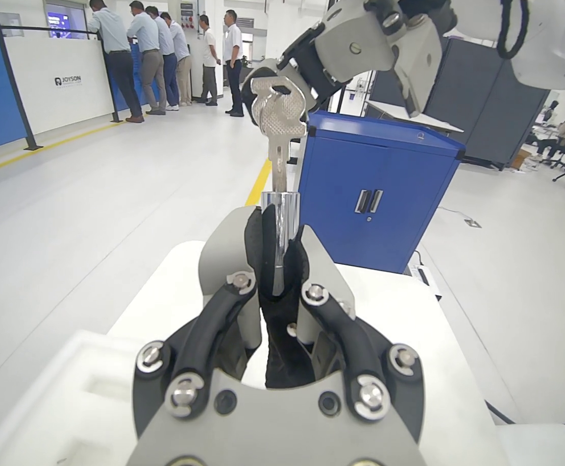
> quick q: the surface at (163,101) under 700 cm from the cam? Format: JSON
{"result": true}
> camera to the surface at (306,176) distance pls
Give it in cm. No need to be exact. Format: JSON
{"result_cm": 104}
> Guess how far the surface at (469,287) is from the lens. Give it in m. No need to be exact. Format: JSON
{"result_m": 1.49}
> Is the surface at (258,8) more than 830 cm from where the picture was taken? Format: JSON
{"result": false}
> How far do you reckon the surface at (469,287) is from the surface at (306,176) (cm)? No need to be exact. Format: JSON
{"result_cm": 130}
